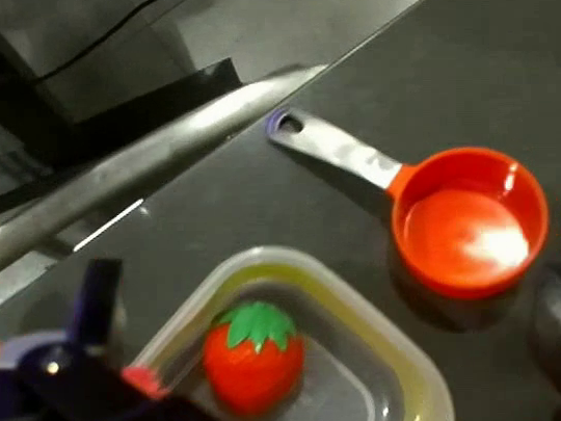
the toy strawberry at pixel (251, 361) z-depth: 31 cm
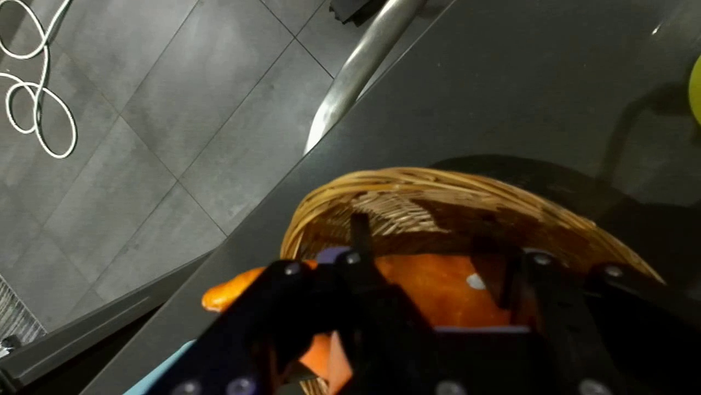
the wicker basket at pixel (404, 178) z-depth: 18 cm
